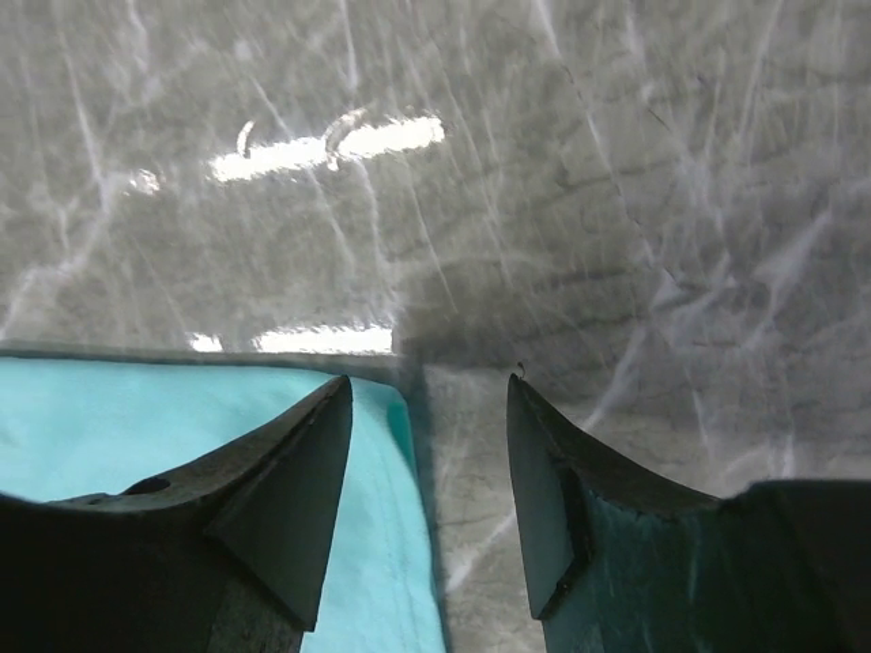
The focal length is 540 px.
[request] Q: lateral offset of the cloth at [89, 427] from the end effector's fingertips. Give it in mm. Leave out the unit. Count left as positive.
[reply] 144
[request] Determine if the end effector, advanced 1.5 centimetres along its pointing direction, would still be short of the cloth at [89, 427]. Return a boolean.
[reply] true
